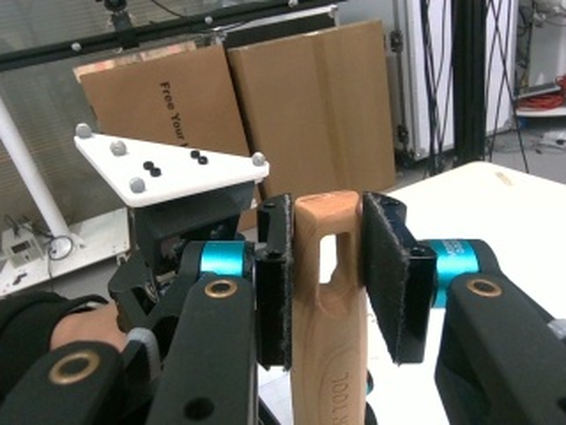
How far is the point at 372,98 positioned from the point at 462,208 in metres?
1.503

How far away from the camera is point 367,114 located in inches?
77.27

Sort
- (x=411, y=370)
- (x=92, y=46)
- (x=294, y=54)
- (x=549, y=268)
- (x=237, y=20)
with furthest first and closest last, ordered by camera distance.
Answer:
(x=294, y=54)
(x=237, y=20)
(x=92, y=46)
(x=549, y=268)
(x=411, y=370)

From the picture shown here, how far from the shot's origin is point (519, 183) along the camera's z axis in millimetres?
607

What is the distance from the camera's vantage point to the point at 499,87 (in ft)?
7.659

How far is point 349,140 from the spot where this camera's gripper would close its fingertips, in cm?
192.3

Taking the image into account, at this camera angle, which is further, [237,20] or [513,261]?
[237,20]

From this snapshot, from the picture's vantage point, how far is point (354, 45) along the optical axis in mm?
1832

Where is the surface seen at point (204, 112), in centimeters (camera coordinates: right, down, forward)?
(-36.0, -45.9, 176.6)

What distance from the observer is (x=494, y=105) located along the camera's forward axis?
238.5 cm

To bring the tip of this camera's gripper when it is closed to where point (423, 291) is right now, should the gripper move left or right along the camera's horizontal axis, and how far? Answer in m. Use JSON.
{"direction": "right", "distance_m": 0.017}

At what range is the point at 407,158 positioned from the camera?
7.392 ft

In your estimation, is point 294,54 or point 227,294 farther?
point 294,54

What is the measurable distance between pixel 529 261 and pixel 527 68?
2.997m

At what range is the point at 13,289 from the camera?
5.946 ft

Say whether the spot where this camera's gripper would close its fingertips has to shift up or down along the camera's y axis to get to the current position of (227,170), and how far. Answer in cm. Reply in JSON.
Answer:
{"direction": "up", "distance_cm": 2.6}

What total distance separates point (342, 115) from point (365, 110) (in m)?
0.136

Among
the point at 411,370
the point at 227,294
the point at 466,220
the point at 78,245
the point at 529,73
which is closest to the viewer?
the point at 227,294

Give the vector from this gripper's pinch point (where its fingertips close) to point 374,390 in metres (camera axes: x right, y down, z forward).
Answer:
(0.068, 0.147, 0.217)

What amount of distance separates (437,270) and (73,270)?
2.104 metres

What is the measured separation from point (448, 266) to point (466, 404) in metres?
0.026

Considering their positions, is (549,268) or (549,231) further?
(549,231)

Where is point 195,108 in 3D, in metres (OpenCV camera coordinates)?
(-0.396, -0.470, 1.749)

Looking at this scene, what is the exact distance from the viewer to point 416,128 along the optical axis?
2.094 metres

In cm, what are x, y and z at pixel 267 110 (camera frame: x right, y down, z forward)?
(-6.8, -46.9, 177.3)

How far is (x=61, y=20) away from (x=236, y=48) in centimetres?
106.9

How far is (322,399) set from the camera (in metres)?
0.118
